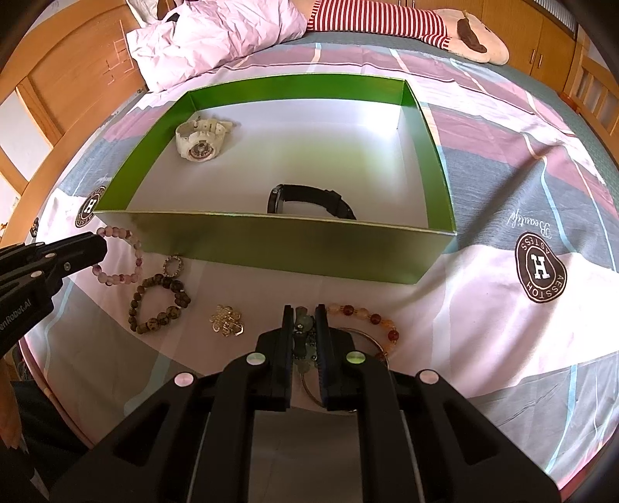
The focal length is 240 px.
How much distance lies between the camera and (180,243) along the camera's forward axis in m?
0.173

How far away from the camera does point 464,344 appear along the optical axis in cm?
14.2

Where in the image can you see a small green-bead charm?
[304, 321]

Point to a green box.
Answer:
(270, 247)

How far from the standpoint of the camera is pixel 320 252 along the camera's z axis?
146 mm

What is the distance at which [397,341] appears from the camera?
151mm

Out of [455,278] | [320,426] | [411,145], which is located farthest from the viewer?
[411,145]

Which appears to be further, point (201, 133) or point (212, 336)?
point (201, 133)

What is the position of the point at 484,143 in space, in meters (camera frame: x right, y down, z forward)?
(0.255, -0.155, 0.242)

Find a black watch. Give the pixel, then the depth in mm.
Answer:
(310, 197), 199 mm

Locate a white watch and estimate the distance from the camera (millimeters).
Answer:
[197,142], 228 millimeters

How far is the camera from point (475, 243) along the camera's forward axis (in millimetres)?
163

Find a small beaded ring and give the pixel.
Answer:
(172,266)

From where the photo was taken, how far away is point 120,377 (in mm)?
149

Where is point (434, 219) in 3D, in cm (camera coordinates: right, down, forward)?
(8.3, -2.1, 13.7)

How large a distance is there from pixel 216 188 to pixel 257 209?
0.061 m

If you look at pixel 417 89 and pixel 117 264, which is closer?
pixel 117 264

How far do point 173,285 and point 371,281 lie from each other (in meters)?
0.164

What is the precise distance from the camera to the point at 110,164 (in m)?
0.315

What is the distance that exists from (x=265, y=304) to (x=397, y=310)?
98mm

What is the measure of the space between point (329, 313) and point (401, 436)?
12.4 cm

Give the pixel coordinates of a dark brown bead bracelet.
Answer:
(158, 302)

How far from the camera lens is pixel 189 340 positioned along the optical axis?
165mm
